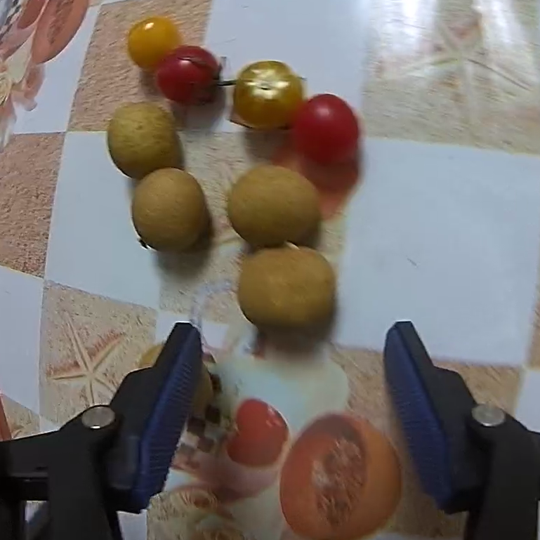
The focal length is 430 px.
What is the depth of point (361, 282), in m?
0.133
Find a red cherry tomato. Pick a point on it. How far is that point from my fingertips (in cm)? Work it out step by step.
Where the fingertips would meet: pixel (295, 343), depth ≈ 12.9 cm
Red cherry tomato: pixel (327, 130), depth ≈ 12.3 cm
Forward = object depth − fingertip depth = 12.3 − 12.9 = -0.6 cm
Right of the fingertips ≈ 0.9 cm
Down from the fingertips ≈ -6.4 cm
Straight-line distance = √(forward² + right² + down²) = √((-0.6)² + 0.9² + (-6.4)²) = 6.5 cm
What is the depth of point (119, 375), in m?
0.154
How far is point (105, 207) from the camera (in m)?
0.163
